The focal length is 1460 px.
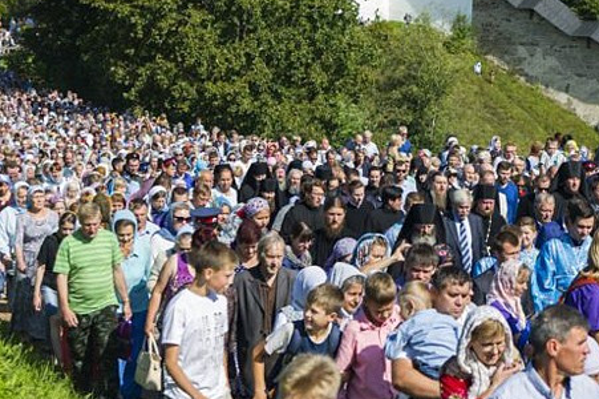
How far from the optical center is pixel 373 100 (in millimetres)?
44063

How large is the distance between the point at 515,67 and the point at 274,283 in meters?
46.6

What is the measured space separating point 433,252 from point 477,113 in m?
42.2

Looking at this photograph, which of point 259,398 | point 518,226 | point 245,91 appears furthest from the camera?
point 245,91

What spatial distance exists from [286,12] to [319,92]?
2279mm

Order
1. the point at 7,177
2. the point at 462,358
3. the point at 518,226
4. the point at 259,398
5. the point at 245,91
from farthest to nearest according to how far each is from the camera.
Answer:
the point at 245,91 > the point at 7,177 > the point at 518,226 > the point at 259,398 > the point at 462,358

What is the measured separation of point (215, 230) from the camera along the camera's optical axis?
10.4 m

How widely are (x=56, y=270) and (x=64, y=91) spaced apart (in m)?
35.3

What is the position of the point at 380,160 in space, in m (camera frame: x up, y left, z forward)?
(0.59, -1.22, 22.13)

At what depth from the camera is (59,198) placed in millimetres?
15926

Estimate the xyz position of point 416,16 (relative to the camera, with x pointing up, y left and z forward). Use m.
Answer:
(7.19, -4.58, 57.16)

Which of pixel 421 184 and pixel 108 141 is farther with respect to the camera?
pixel 108 141

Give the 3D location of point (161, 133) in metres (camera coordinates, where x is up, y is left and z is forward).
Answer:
(1.26, 2.62, 28.20)

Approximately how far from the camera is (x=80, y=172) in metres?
18.8

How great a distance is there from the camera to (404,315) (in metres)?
7.84

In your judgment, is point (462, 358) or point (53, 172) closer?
point (462, 358)

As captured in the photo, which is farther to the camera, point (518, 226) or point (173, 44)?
point (173, 44)

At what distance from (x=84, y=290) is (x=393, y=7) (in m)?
47.9

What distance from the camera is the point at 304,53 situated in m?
37.6

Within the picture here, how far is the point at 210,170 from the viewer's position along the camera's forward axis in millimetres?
15889

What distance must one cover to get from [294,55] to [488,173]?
21.9 metres

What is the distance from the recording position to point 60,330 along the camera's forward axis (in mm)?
11686

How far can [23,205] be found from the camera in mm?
15173
